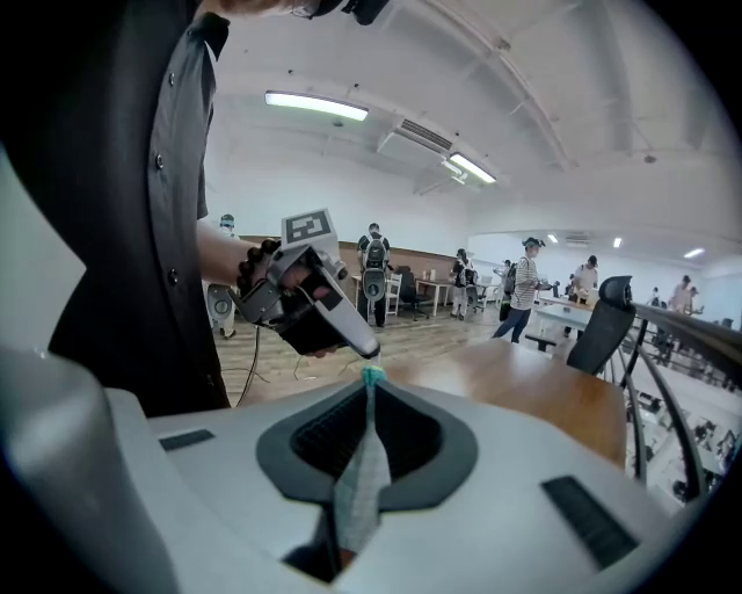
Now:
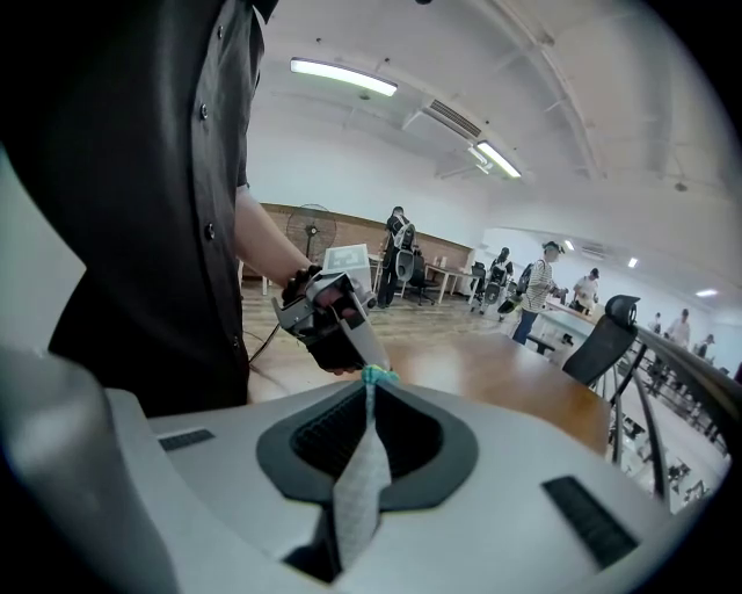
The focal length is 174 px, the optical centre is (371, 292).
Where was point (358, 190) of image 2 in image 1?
[341, 215]
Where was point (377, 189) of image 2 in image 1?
[359, 212]
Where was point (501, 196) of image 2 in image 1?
[479, 203]
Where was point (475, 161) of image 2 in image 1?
[450, 174]
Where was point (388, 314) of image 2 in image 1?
[385, 334]
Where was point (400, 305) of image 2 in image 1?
[396, 324]
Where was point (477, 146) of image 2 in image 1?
[450, 159]
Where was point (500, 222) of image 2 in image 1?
[482, 228]
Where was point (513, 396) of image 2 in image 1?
[520, 400]
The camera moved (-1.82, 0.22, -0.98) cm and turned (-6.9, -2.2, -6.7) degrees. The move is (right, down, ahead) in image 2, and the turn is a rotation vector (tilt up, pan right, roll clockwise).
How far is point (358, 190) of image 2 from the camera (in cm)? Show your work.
Same point in image 1: (341, 215)
Lens distortion: too large to triangulate
Estimated depth ~ 296.3 cm
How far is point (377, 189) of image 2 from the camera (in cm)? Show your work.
Same point in image 1: (359, 212)
Lens distortion: too large to triangulate
Estimated depth ~ 305.0 cm
